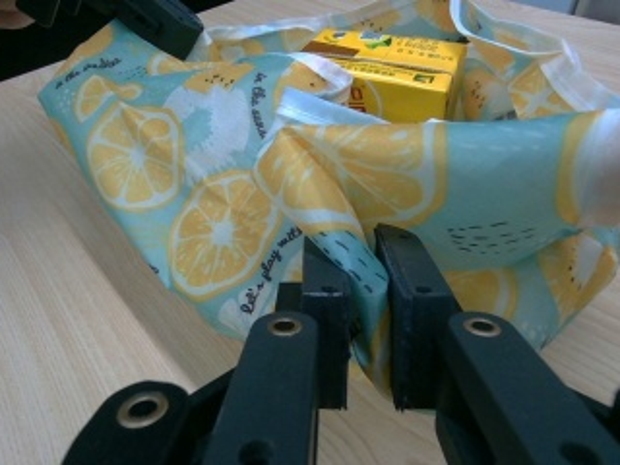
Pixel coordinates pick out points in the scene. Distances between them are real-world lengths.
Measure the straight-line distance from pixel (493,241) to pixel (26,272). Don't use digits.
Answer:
Twenty-six centimetres
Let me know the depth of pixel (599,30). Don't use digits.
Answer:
Forty-one centimetres
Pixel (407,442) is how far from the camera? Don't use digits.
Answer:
Sixteen centimetres
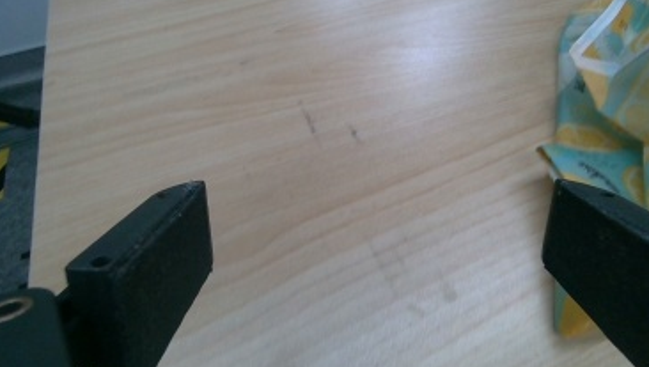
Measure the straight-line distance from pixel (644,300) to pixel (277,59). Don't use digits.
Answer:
Twenty-four centimetres
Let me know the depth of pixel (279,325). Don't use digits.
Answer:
Sixteen centimetres
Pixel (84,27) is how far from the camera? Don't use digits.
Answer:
Thirty-one centimetres
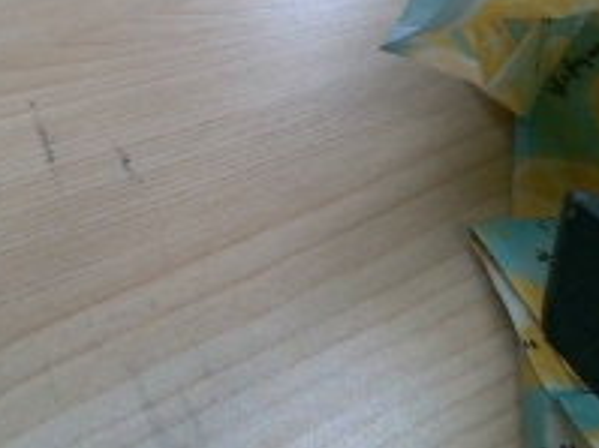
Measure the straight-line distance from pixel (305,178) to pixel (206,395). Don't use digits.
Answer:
Seven centimetres
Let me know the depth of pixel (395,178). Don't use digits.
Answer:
Twenty centimetres
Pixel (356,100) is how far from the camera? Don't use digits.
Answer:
Twenty-two centimetres
